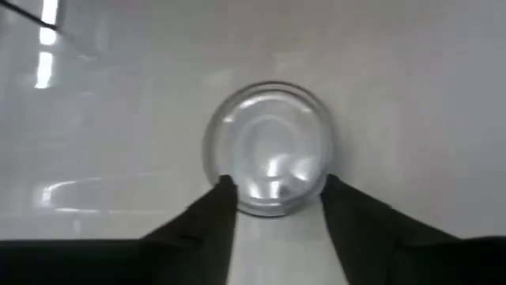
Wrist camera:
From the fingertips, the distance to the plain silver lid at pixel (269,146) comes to 9cm.
